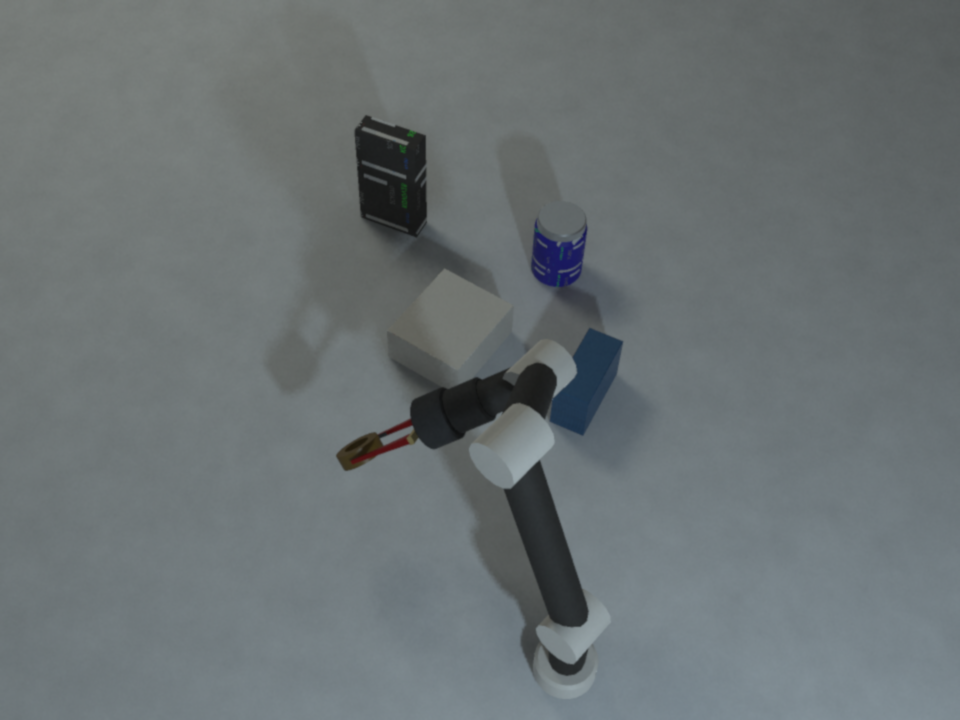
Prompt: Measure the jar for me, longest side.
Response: 0.13 meters

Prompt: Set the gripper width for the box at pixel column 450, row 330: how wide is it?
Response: 0.13 meters

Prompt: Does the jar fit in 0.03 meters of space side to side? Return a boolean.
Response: false

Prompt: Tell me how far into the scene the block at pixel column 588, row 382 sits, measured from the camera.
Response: 1.61 meters

